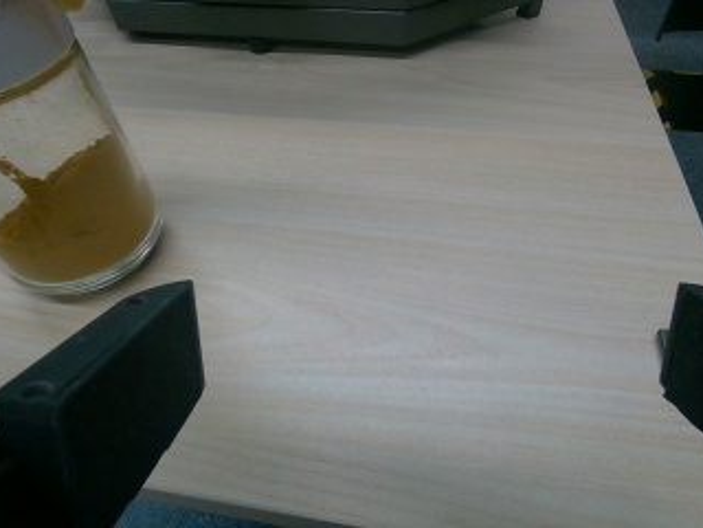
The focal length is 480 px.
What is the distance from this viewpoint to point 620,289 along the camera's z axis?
155 millimetres

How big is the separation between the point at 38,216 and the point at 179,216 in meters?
0.059

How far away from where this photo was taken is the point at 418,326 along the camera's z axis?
0.498 feet

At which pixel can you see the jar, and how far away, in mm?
(29, 166), 133 mm

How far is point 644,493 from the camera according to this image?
0.113 m

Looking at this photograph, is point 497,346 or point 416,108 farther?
point 416,108

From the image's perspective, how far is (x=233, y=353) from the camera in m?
0.151

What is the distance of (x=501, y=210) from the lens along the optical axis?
18.6 cm

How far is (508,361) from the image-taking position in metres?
0.141

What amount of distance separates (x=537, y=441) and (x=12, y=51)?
0.531ft

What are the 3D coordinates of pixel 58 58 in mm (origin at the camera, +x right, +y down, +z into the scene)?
(-75, -53, 128)

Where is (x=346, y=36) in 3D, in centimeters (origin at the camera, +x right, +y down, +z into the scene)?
(-0.3, -13.2, 27.7)

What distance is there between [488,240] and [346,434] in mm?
88

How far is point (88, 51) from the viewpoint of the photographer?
0.315 metres

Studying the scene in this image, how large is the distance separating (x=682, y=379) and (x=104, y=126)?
0.527 ft

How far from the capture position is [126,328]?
0.071 meters

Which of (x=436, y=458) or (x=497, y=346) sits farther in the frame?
(x=497, y=346)
